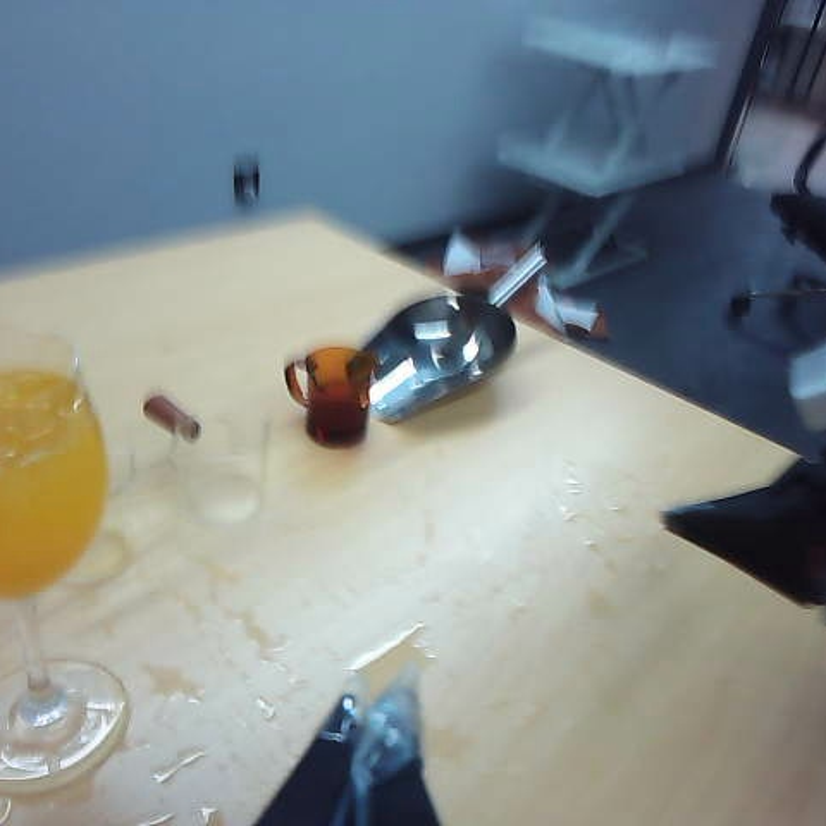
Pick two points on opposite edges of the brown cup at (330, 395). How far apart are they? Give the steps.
True size ≈ 7.6 cm
Endpoints: (330, 348), (330, 444)
Size in the image = 444 - 348 = 96 px
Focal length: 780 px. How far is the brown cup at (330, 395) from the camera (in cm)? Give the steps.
Depth = focal length * true size / size in the image = 780 * 7.6 / 96 = 61.8 cm
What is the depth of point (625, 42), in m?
2.53
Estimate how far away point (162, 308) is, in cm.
74.8
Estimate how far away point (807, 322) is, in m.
2.75
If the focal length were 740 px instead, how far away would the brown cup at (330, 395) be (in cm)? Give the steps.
Depth = focal length * true size / size in the image = 740 * 7.6 / 96 = 58.6 cm
